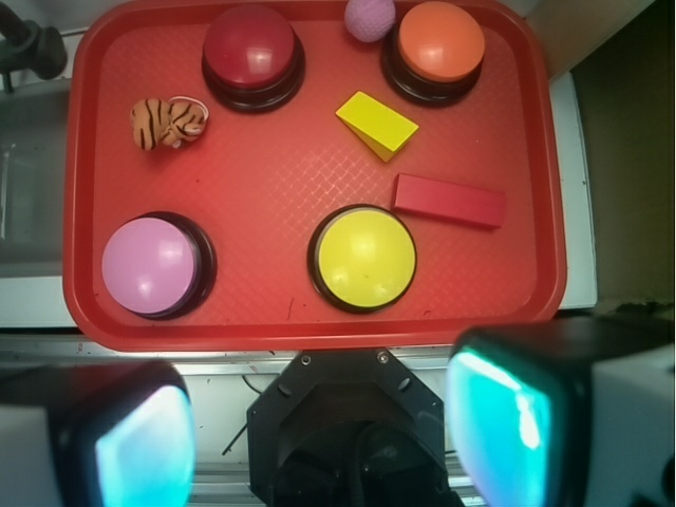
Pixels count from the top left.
Q: Give me the range from the camera to pixel (557, 211). (in m) A rough figure will do.
A: around 0.28 m
Q: Give me the range from the camera to pixel (60, 281). (in m) A rough figure will do.
A: around 0.29 m
Q: Give me the range from the camera to pixel (279, 193). (in m) A rough figure will do.
A: around 0.29 m
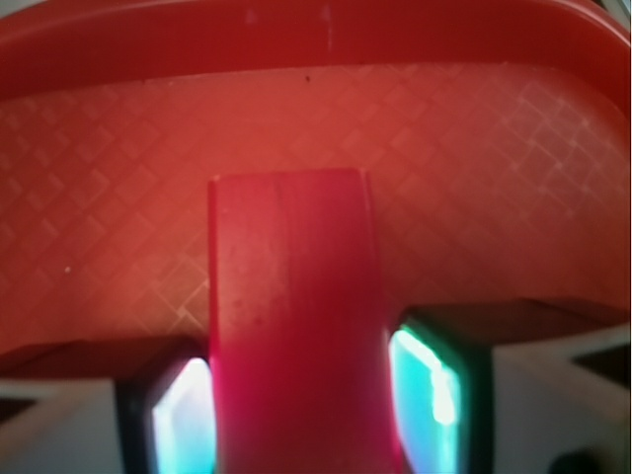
Q: Give me the range from the camera to pixel (629, 181). (in m) A rough figure will do.
A: around 0.09 m
